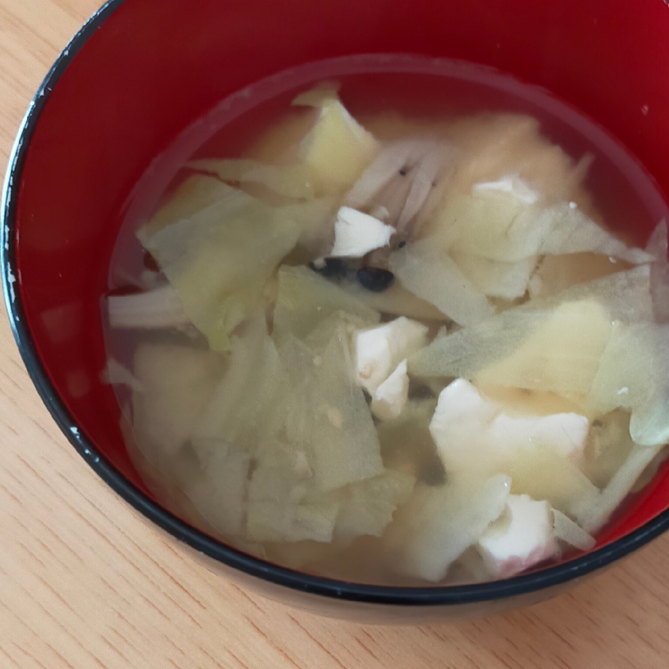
**Measure the width of the chopped vegetable piece at (220, 253) from the image.**
25 millimetres

**How far are the white tofu cube at (498, 434) and the chopped vegetable piece at (220, 253) from each other?**
53 millimetres

**depth of the white tofu cube at (498, 434)**
185 millimetres

**how long is the white tofu cube at (498, 434)**
22 millimetres

